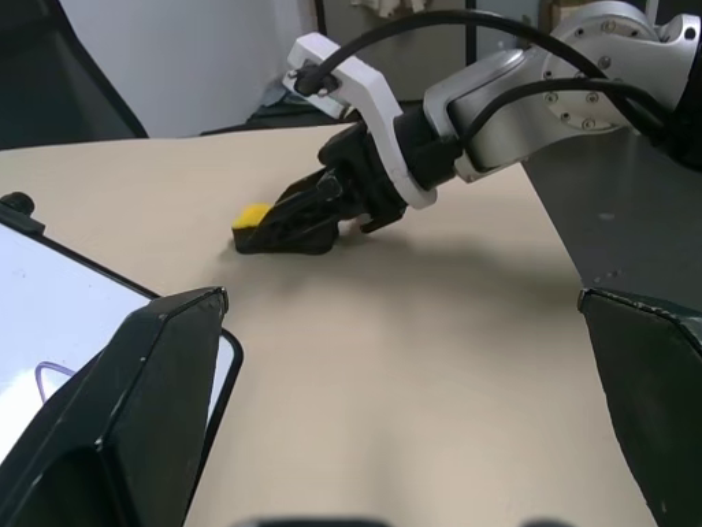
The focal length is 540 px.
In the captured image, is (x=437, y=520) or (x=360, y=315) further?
(x=360, y=315)

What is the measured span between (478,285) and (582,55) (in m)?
0.14

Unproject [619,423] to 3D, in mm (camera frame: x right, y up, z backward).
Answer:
(45, -27, -90)

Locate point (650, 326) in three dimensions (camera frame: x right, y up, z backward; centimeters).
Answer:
(4.4, -0.9, -7.8)

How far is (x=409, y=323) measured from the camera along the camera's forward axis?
0.997 ft

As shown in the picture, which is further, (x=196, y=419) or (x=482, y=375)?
(x=482, y=375)

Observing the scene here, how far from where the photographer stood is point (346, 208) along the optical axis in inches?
13.50

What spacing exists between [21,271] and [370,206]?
7.61 inches

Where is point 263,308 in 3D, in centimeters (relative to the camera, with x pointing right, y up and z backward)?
(-5.4, -2.8, -33.3)

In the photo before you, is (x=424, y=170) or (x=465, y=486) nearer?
(x=465, y=486)

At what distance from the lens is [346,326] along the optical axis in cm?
30.9

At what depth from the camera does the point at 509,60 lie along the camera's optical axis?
287mm

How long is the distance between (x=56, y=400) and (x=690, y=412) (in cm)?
7.9

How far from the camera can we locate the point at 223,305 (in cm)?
10.6

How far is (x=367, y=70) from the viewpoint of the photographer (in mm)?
297

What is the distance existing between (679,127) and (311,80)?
0.19m

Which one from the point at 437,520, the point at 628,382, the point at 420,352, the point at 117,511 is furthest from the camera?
the point at 420,352

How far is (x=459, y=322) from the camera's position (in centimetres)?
29.8

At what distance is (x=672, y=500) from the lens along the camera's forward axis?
0.07 meters

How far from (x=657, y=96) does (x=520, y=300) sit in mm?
125

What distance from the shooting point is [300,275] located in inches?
14.16

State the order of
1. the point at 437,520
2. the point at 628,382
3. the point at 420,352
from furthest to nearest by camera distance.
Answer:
the point at 420,352
the point at 437,520
the point at 628,382

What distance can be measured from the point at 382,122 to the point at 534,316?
13.6cm
